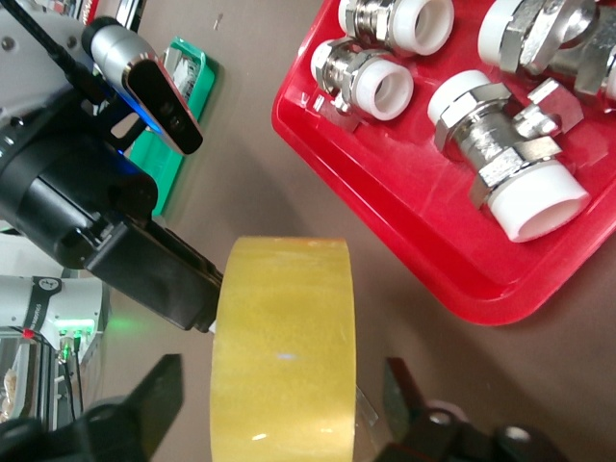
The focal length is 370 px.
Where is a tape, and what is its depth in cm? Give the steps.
Pixel: (283, 328)
Endpoints: (214, 349), (354, 349)
Apparent span = 354 - 214 = 140 px
Physical span ≈ 5.0 cm
Depth = focal length · physical span / apparent span = 370 · 5.0 / 140 = 13.2 cm
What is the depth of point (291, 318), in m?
0.137
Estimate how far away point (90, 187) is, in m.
0.196
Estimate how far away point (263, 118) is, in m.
0.484
